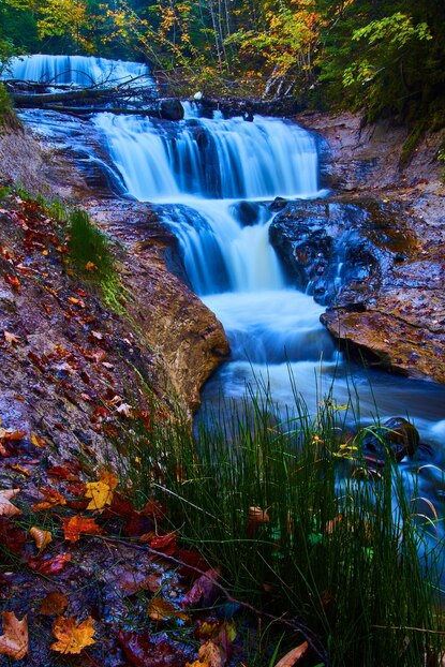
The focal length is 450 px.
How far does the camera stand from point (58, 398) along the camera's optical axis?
8.71ft

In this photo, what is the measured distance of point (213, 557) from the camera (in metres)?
1.65

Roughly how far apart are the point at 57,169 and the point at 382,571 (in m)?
9.06

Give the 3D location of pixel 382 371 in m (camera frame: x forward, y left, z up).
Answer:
(6.17, -2.20, -0.52)

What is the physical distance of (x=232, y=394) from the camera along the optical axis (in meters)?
5.54

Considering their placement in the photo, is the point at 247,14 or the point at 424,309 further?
the point at 247,14

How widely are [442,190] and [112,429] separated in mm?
8352

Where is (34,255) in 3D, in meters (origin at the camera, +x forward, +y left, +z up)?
(4.05, 1.69, 0.70)

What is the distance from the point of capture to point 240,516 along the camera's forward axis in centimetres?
171

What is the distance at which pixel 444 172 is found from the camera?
890 centimetres

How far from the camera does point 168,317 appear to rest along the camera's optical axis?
554 centimetres

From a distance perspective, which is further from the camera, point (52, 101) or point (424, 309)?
point (52, 101)

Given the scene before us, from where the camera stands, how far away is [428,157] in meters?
9.63

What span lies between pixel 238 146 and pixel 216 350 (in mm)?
7521

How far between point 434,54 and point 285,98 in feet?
22.1

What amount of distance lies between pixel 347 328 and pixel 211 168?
6.56 metres

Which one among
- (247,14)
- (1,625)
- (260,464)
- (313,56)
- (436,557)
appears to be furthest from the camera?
(247,14)

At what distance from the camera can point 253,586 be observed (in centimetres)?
160

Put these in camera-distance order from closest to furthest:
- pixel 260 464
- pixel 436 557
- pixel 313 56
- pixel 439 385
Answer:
pixel 436 557
pixel 260 464
pixel 439 385
pixel 313 56

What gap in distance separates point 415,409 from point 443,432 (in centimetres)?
46

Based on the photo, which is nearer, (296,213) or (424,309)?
(424,309)

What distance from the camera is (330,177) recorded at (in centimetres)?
1157

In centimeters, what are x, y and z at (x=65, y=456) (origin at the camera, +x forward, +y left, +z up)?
(219, 76, -60)
